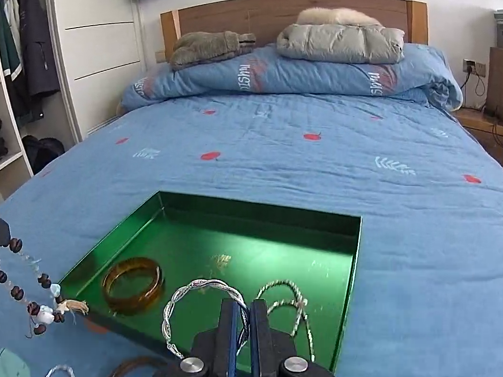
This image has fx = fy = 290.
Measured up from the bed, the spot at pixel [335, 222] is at 2.4 centimetres.
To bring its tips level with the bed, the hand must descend 12.7 centimetres.
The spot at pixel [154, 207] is 1.6 centimetres above the bed.
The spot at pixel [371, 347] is 0.0 centimetres above the bed.
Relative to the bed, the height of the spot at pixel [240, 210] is 2.0 centimetres.
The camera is 23.3 centimetres above the bed.
